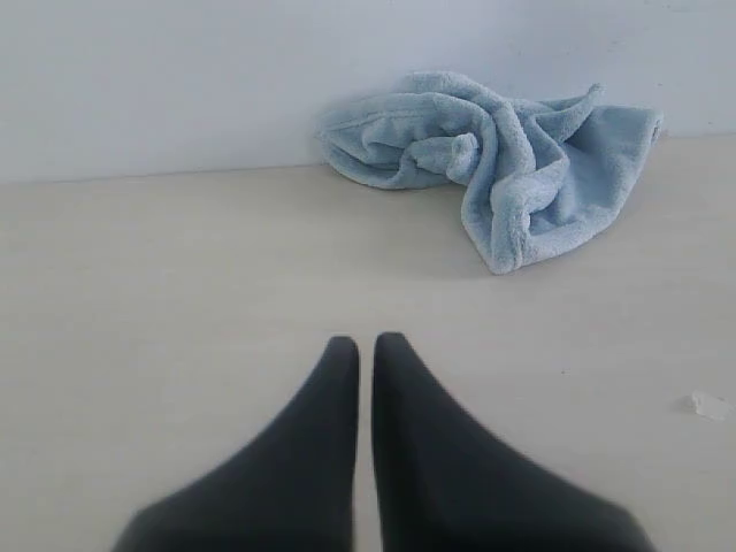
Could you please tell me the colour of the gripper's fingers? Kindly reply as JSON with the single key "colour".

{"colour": "black"}

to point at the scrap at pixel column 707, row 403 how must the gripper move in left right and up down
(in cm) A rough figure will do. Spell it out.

twenty centimetres to the right and thirteen centimetres down

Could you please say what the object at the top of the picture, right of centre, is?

It is a crumpled, fluffy cloth that looks like a towel.

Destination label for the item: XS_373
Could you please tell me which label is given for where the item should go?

XS_373

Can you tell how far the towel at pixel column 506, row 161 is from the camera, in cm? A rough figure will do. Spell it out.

forty-eight centimetres

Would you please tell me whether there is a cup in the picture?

No, there is no cup in the picture.

